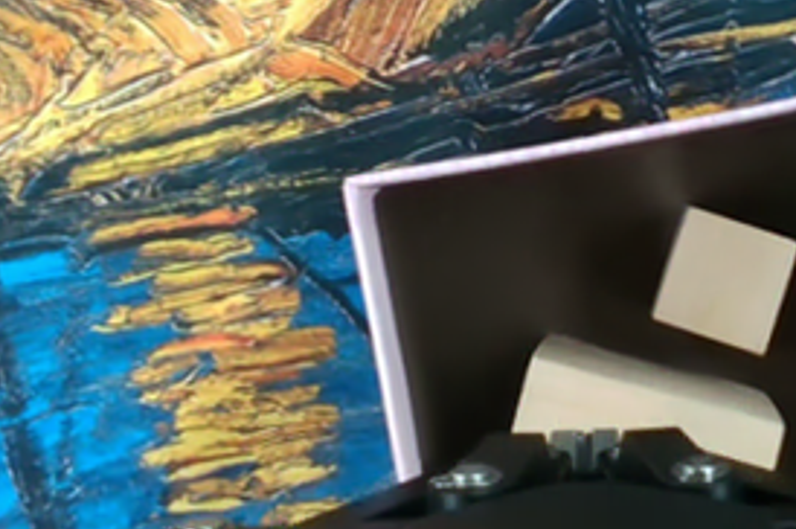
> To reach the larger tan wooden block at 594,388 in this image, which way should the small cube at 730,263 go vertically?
Down
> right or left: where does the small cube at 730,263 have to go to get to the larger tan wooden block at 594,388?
Left
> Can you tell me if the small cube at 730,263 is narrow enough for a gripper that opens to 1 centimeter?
No
